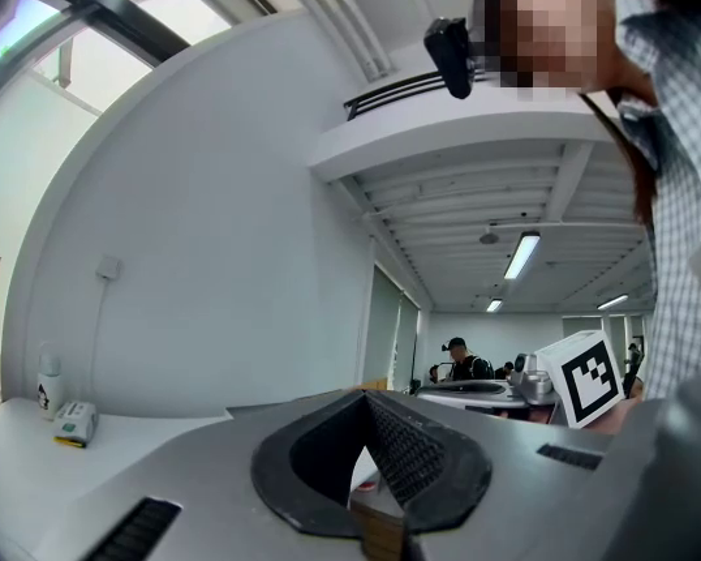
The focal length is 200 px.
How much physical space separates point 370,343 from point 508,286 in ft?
9.929

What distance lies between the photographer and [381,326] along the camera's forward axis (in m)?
2.889

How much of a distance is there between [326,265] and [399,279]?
2144 mm

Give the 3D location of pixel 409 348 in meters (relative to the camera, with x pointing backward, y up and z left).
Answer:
(-4.382, -1.630, -1.417)

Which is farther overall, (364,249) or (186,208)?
(364,249)

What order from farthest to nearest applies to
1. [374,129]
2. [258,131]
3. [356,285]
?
1. [356,285]
2. [374,129]
3. [258,131]

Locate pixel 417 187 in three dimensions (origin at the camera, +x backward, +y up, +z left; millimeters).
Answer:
(-1748, 905, -634)

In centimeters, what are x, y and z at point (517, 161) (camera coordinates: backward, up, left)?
(-115.7, 99.6, -132.6)

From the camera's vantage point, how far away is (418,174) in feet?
5.273

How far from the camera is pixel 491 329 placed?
4.248 metres

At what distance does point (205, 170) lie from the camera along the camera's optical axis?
0.761 metres

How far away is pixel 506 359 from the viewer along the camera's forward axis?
3.850 metres

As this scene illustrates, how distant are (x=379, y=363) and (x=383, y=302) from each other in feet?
3.144

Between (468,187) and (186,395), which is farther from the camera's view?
(468,187)

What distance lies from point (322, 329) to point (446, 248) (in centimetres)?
212.7

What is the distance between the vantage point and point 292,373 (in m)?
1.180

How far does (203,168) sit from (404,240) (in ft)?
7.893

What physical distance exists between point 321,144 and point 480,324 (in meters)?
5.182

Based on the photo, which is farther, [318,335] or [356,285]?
[356,285]

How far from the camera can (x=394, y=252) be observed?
266.1cm

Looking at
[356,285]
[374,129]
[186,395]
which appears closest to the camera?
[186,395]

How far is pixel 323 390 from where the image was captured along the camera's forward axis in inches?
56.28

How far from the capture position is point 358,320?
1.981 meters
